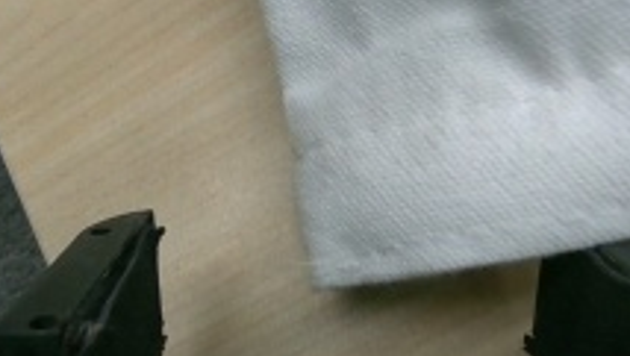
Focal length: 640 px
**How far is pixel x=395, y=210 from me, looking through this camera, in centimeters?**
I'd estimate 10.7 centimeters.

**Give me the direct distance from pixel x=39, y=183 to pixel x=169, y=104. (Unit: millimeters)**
Somewhere around 31 millimeters.

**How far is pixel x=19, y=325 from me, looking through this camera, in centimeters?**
6.5 centimeters or so.

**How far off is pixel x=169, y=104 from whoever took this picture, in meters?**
Estimated at 0.130 meters.

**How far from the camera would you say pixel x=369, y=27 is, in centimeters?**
The camera is 12.0 centimeters from pixel x=369, y=27.

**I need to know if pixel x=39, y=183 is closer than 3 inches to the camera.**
nope

